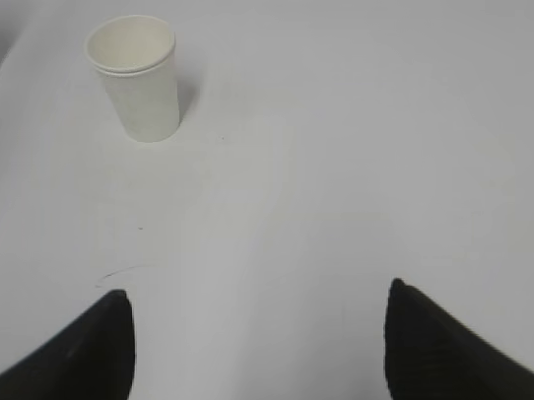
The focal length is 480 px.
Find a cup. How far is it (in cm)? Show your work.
Location: (135, 76)
Endpoints: (107, 95), (174, 60)
Size in pixels = sqrt((174 - 107)**2 + (95 - 60)**2) = 76 px
Real size ~ 6.1 cm
Depth = focal length * real size / size in pixels = 480 * 6.1 / 76 = 38.5 cm
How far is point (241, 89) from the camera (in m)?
0.490
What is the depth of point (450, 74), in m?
0.498
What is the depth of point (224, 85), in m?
0.493
